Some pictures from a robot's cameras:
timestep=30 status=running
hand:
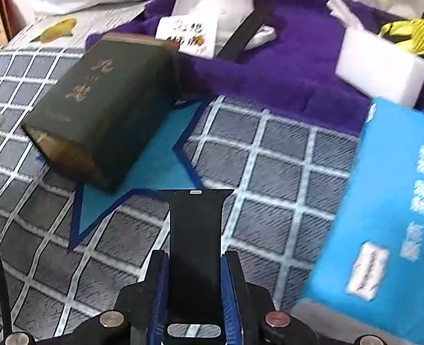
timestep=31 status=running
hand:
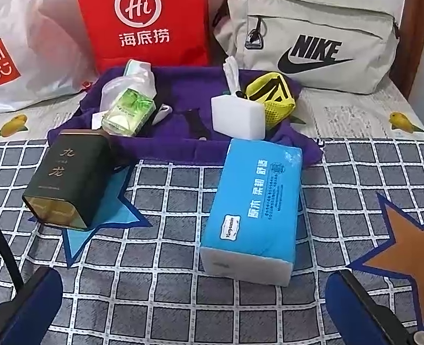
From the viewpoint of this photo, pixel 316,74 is 53cm away.
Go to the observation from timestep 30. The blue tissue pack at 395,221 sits 14cm from the camera.
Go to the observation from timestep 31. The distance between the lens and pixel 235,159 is 35cm.
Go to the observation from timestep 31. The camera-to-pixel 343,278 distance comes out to 10cm.
